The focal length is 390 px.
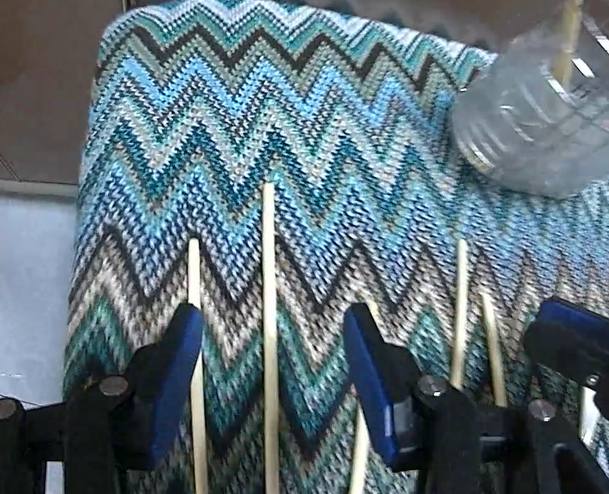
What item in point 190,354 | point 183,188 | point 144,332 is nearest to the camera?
point 190,354

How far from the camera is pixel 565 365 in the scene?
0.412 ft

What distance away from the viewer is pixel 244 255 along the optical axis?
0.185 meters

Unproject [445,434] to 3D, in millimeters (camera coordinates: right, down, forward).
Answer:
(28, 38, 67)

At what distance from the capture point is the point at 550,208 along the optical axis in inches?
9.86

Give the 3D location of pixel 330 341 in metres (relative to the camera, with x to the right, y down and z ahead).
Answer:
(0.013, 0.046, 0.183)

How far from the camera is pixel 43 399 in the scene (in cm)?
52.1

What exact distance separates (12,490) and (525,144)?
0.849 ft

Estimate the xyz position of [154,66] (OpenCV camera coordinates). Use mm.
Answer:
(-88, -106, 198)

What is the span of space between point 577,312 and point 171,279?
19.0 centimetres

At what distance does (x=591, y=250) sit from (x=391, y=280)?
0.195m

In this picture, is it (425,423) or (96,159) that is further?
(96,159)

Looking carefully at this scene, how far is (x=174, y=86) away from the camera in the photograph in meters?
0.198

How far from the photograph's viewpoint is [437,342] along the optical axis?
0.197 meters

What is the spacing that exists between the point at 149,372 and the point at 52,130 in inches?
18.23

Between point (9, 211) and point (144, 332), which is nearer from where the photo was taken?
point (144, 332)

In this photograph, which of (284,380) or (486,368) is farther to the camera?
(486,368)

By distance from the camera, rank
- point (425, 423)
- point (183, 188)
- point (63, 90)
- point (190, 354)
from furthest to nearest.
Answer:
point (63, 90) → point (183, 188) → point (190, 354) → point (425, 423)

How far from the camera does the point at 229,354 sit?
169mm

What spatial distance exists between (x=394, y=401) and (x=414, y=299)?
0.422 feet

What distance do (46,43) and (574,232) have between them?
0.491 m

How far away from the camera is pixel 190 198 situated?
181 mm

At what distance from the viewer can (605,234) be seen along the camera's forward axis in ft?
0.856
